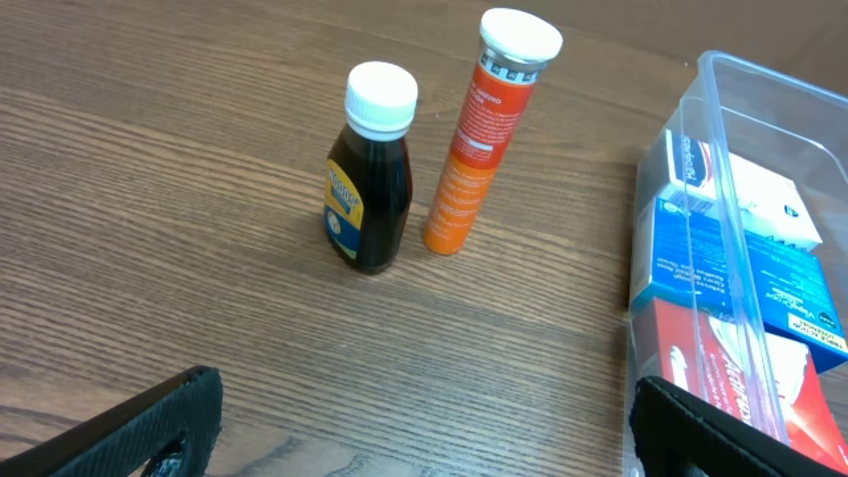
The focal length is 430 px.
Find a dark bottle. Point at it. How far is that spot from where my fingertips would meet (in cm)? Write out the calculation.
Where the fingertips would meet: pixel (421, 392), depth ≈ 9.5 cm
Dark bottle: pixel (369, 178), depth ≈ 19.9 cm
Forward = object depth - fingertip depth = 19.9 - 9.5 = 10.4 cm
Right of the fingertips ≈ -2.5 cm
Down from the fingertips ≈ -6.2 cm
Total distance = √(forward² + right² + down²) = √(10.4² + (-2.5)² + (-6.2)²) = 12.4 cm
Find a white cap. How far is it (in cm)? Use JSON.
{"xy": [380, 98], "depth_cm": 17.2}
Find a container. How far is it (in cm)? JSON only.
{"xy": [758, 114], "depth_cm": 32.4}
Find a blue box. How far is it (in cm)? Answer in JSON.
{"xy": [793, 296], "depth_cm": 25.7}
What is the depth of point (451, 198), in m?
0.23
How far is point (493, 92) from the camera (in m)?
0.18
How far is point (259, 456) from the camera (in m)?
0.18
